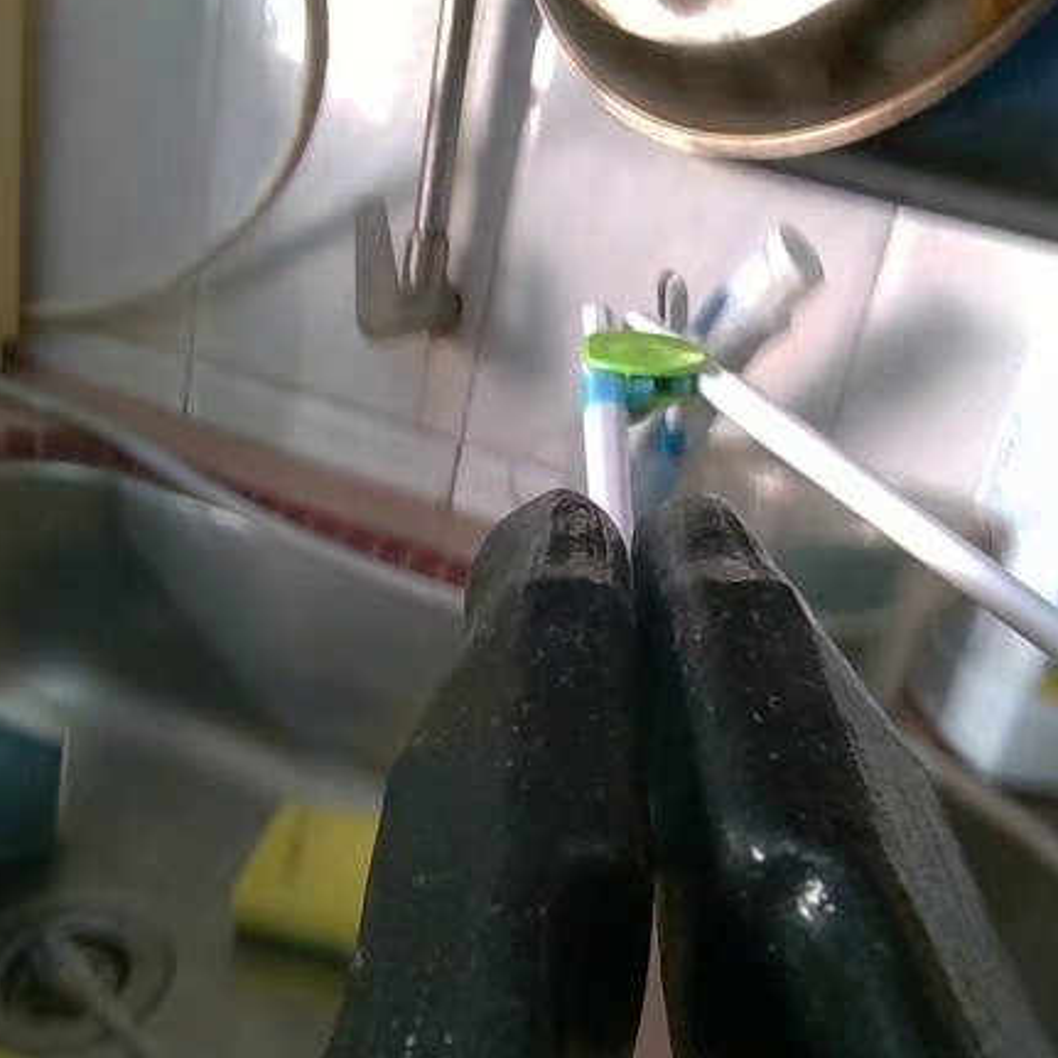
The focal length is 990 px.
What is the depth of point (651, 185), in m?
0.479
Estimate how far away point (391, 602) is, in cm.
47.7
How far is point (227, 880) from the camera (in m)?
0.470
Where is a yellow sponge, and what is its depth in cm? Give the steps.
Location: (303, 877)
Edges: (290, 943), (315, 808)
Apparent span = √((315 − 290)² + (943 − 808)²) = 137 px
Physical span ≈ 6.4 cm
Distance from the camera = focal length × physical span / apparent span = 990 × 6.4 / 137 = 46.2 cm
